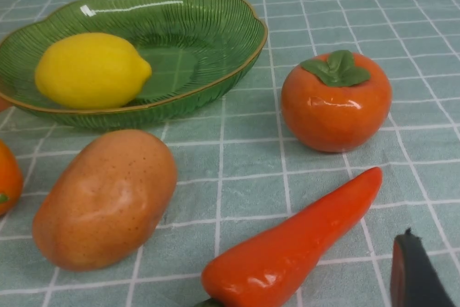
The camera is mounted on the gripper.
If I drew a straight line from the glossy red pepper seen at (292, 240) to the orange-red persimmon seen at (336, 107), how long would it be, in inches? Number only. 4.0
Verify: width of the orange-red persimmon > 5 inches? Return a boolean. False
distance from camera to the glossy red pepper, in inches? Number only. 9.2
